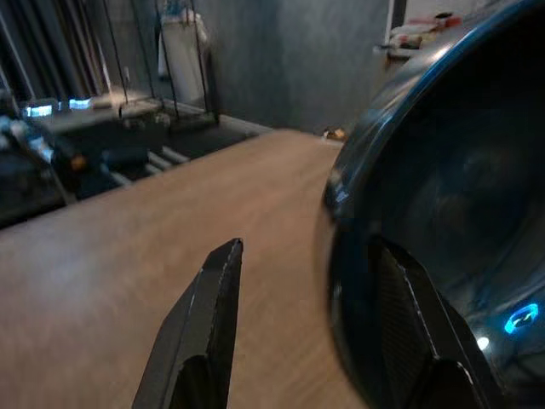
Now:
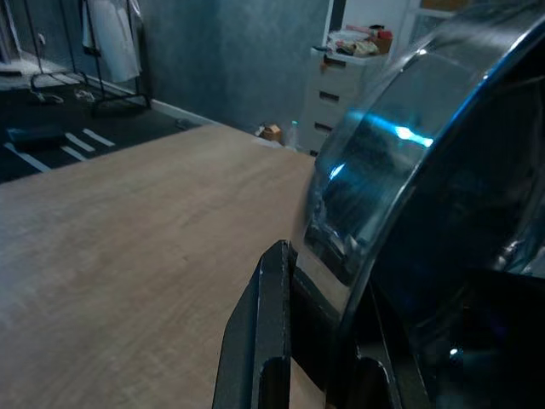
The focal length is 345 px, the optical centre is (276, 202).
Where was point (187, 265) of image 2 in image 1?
[262, 259]
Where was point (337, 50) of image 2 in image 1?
[401, 45]
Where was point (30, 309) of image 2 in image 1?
[130, 297]
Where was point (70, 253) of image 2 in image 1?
[159, 250]
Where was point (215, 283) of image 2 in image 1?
[290, 275]
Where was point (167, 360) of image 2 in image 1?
[248, 344]
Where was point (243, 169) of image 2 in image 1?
[311, 170]
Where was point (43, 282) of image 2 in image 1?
[139, 275]
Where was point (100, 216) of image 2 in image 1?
[183, 217]
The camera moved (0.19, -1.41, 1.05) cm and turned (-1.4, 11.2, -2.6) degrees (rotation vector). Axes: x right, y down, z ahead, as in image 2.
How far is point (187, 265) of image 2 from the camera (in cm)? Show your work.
Same point in image 1: (262, 259)
Lens distortion: small
Corrected for the turn = (262, 259) rotated by (1.4, -11.2, 2.6) degrees = (191, 250)
Parallax in y = 250 - 265 = -15 px
Pixels from centre = 250 - 202 = 48 px
Depth = (focal length * move down - pixels from centre * move ahead) / parallax = (345 * (-1.41) - 48 * 1.05) / (-15) = (-486.45 - 50.4) / (-15) = -536.85 / (-15) = 35.8 cm
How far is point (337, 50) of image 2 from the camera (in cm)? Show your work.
Same point in image 1: (401, 45)
Lens distortion: small
Corrected for the turn = (401, 45) rotated by (1.4, -11.2, 2.6) degrees = (337, 47)
Parallax in y = 47 - 50 = -3 px, too small to triangulate
Estimated depth: about 142.0 cm
